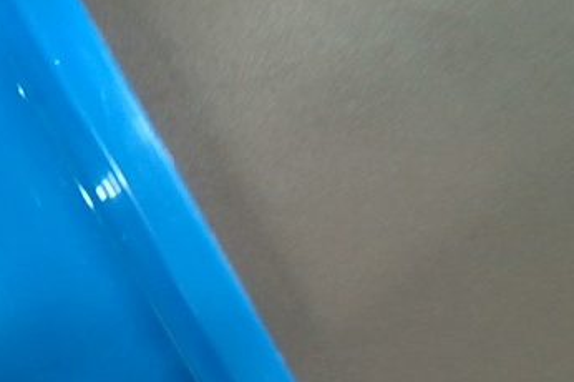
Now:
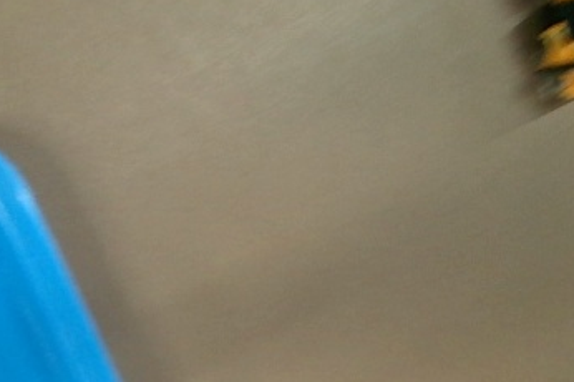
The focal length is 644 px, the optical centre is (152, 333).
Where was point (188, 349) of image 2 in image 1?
[319, 218]
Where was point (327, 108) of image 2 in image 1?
out of view
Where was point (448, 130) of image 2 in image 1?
out of view
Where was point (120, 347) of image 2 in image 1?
[216, 223]
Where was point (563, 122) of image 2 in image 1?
out of view
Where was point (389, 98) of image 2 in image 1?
out of view
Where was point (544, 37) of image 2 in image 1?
out of view
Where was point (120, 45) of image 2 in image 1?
out of view
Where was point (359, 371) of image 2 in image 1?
out of view
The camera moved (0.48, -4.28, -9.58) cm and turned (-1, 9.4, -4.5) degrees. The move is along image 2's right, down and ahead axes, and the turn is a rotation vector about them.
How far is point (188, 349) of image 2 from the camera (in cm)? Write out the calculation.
Match in image 1: (319, 218)
Lens distortion: small
Corrected for the turn = (319, 218) rotated by (1, -9.4, 4.5) degrees = (219, 219)
Shift in y = 219 - 349 = -130 px
Pixels from centre = 219 - 333 = -114 px
Depth = (focal length × move down - pixels from centre × move ahead) / shift = (644 × (-4.28) - (-114) × (-9.58)) / (-130) = (-2756.32 - 1092.12) / (-130) = -3848.44 / (-130) = 29.6 cm
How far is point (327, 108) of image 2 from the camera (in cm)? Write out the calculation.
Match in image 1: out of view, so can't triangulate
Depth ≈ 28.0 cm
